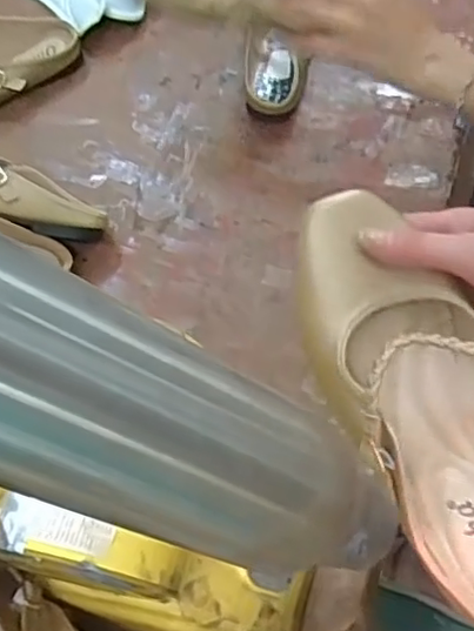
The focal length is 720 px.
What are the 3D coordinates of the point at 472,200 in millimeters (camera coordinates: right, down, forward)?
(257, -126, 773)

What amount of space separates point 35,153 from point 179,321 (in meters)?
0.228

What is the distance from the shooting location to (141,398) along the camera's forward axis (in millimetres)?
191

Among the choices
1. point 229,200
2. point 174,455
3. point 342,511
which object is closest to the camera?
point 174,455

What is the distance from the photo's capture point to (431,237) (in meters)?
0.361

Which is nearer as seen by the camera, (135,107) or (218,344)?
(218,344)

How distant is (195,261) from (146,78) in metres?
0.219

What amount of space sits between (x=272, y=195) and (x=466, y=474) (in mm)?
408

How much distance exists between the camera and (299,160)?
0.707 m

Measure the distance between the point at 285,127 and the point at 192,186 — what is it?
0.116 meters

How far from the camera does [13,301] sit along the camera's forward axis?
0.170 meters

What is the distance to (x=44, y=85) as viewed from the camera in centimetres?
72.5

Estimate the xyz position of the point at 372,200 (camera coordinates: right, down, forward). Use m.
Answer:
(0.072, -0.061, 0.379)

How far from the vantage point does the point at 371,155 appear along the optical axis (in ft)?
2.272

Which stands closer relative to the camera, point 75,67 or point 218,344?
point 218,344

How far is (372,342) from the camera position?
1.196ft

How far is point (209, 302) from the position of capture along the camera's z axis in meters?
0.635

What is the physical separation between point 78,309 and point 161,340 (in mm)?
28

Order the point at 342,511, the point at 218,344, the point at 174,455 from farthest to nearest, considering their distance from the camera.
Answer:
the point at 218,344, the point at 342,511, the point at 174,455

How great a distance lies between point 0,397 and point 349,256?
0.244 meters

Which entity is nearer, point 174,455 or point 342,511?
point 174,455

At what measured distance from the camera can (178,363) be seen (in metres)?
0.203

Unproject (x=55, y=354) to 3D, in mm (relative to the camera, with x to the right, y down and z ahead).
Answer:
(-44, 9, 176)
